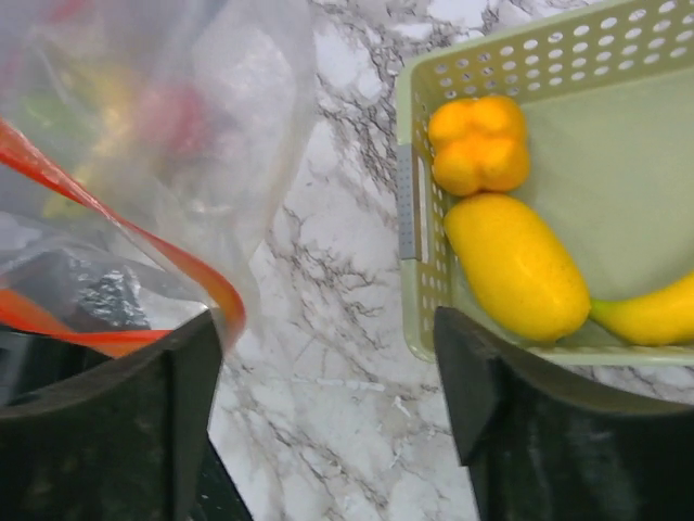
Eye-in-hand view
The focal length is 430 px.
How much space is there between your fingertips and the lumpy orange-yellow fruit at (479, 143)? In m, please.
Distance from the claw tips to the lumpy orange-yellow fruit at (479, 143) is estimated at 0.173 metres.
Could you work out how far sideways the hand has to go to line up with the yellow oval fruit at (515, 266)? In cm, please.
Lining my fingers up with the yellow oval fruit at (515, 266) takes a sideways move of 11.2 centimetres right.
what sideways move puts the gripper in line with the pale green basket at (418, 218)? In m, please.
Centering the tool tip on the pale green basket at (418, 218) calls for a sideways translation of 0.054 metres right.
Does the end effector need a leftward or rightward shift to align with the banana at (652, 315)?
Aligning the TCP with the banana at (652, 315) requires a shift to the right.
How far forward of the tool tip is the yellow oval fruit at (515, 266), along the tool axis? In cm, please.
The gripper's remaining advance to be level with the yellow oval fruit at (515, 266) is 8.4 centimetres.
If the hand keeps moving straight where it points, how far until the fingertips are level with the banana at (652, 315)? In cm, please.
The gripper's remaining advance to be level with the banana at (652, 315) is 5.1 centimetres.
